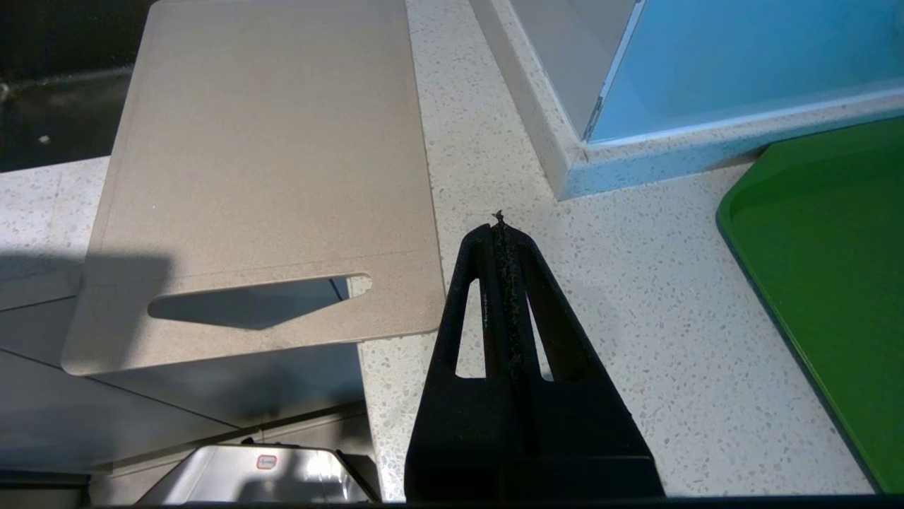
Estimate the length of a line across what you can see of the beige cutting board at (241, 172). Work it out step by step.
Physical span ≈ 25.9 cm
Edge pixels: (103, 190), (424, 150)
Span in pixels = √((424 - 103)² + (190 - 150)²) = 323 px
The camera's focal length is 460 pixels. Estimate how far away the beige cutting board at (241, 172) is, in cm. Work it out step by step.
Depth = focal length × physical span / span in pixels = 460 × 25.9 / 323 = 36.9 cm
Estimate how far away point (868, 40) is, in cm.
31.1
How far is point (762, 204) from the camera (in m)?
0.367
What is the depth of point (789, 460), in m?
0.278
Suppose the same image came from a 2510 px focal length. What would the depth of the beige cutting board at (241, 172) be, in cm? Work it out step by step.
Depth = focal length × physical span / span in pixels = 2510 × 25.9 / 323 = 201.3 cm
